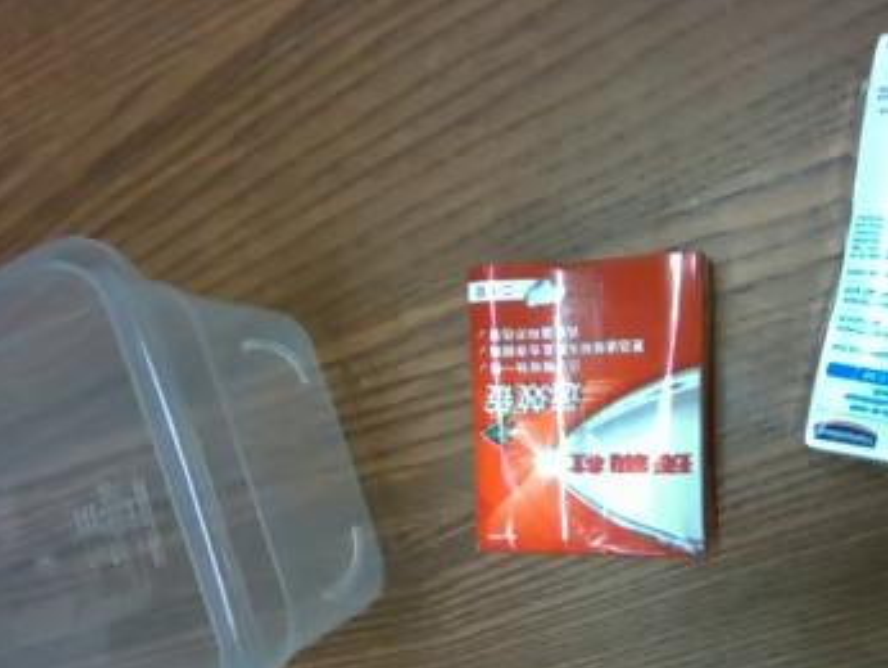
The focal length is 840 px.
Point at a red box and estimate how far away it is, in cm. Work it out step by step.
Position in the image: (589, 327)
Endpoints: (587, 263), (595, 550)
Size in the image = √((595 - 587)² + (550 - 263)²) = 287 px
Actual size ≈ 8.4 cm
Depth = focal length × actual size / size in the image = 840 × 8.4 / 287 = 24.6 cm
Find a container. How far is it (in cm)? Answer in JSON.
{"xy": [57, 533], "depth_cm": 34.2}
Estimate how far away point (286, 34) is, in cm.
29.6
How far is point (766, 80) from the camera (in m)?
0.25
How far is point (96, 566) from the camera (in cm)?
33.7
